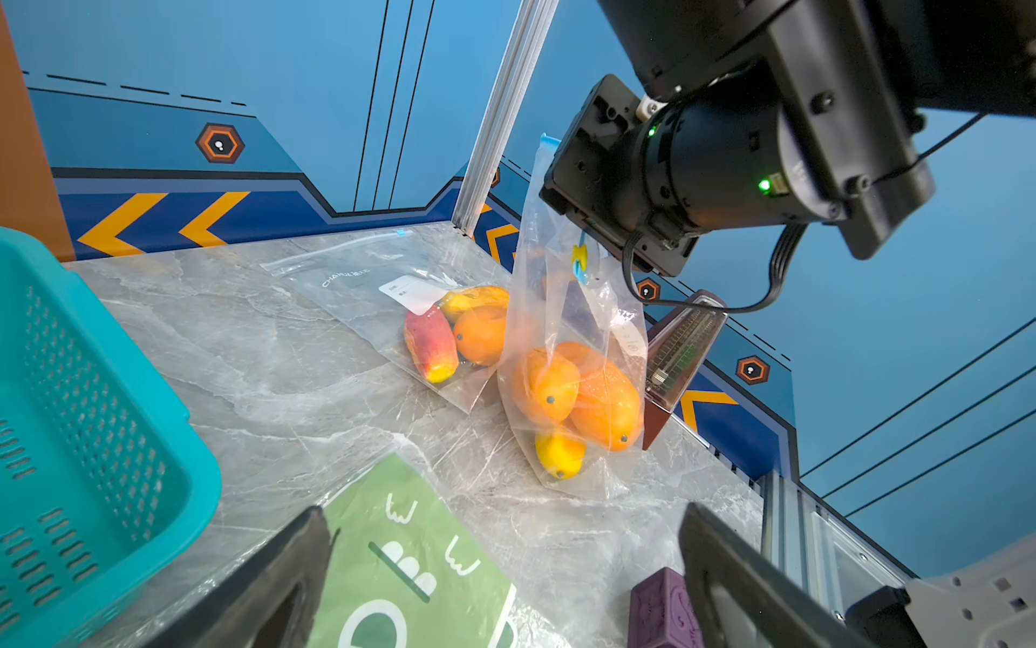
- How wide is the small yellow fruit at (559, 451), so I know how far to open the claw? Tell me briefly.
- That'd be about 4.9cm.
- Which has more distance from the camera: the bag at (573, 360) or the teal perforated plastic basket? Tell me briefly.
- the bag
- the depth at the small yellow fruit at (559, 451)? Tell me briefly.
- Around 37.7cm.
